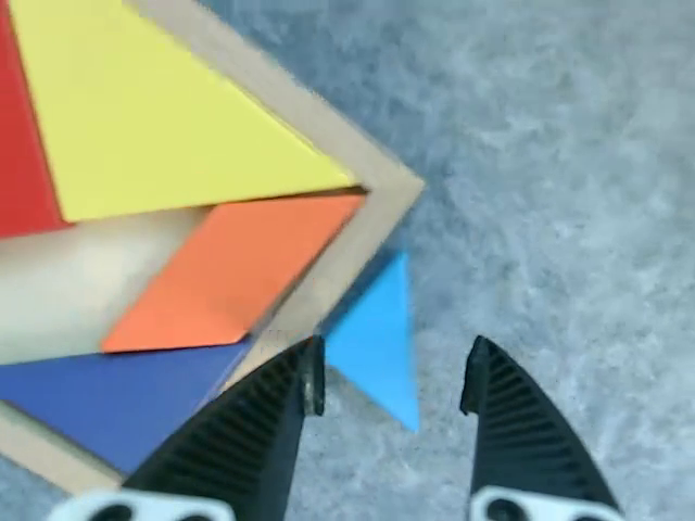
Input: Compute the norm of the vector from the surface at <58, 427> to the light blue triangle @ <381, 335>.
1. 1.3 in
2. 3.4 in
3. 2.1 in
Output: 2
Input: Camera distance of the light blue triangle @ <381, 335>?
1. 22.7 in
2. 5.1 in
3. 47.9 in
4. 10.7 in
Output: 2
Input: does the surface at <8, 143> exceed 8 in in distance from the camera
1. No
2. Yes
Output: 1
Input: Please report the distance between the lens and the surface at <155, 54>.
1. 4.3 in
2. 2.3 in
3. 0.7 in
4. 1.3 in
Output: 1
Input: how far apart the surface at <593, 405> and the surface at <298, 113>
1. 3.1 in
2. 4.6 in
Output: 2
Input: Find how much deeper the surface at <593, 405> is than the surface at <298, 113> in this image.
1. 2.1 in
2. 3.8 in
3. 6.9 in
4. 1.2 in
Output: 4
